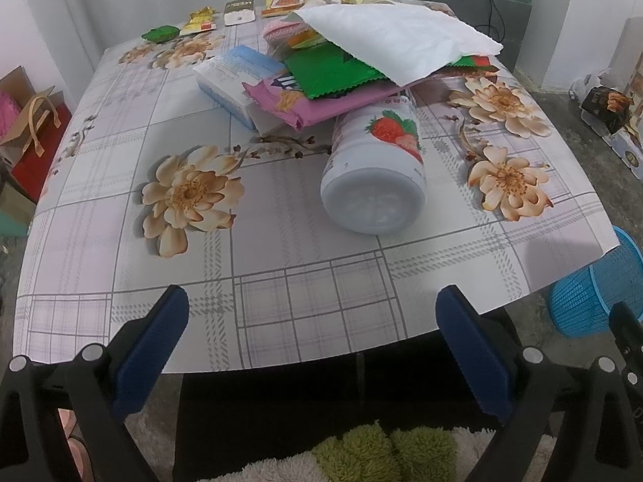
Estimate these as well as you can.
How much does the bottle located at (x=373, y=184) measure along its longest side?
Maybe 8.2 cm.
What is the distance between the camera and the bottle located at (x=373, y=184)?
It's about 16.5 cm away.
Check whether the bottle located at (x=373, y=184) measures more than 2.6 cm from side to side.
yep
